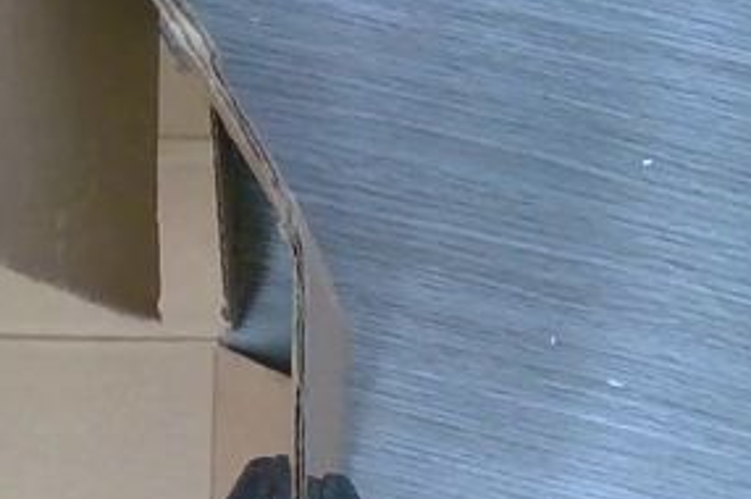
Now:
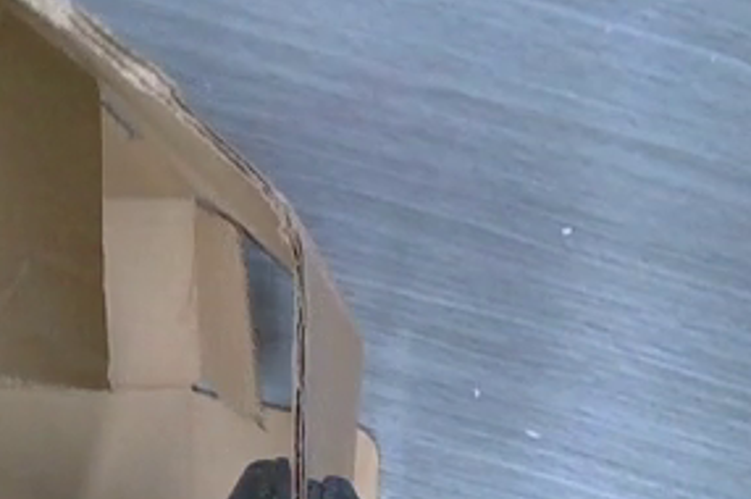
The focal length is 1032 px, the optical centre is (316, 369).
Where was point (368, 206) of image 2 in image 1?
[431, 142]
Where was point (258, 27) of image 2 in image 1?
out of view
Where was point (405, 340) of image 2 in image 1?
[474, 285]
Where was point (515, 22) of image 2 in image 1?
out of view
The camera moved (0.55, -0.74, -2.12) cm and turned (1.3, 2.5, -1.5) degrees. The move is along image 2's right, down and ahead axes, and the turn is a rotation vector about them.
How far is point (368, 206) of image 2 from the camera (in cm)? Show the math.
Same point in image 1: (431, 142)
Lens distortion: small
Without the rotation = (431, 142) rotated by (-1.3, -2.5, 1.5) degrees = (391, 170)
Disparity in y = 170 - 206 = -36 px
Pixels from centre = 170 - 369 = -199 px
Depth = (focal length * move down - pixels from centre * move ahead) / disparity = (1032 * (-0.74) - (-199) * (-2.12)) / (-36) = (-763.68 - 421.88) / (-36) = -1185.56 / (-36) = 32.9 cm
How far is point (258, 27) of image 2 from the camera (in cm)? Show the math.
Same point in image 1: out of view, so can't triangulate
Estimated depth ~ 32.2 cm
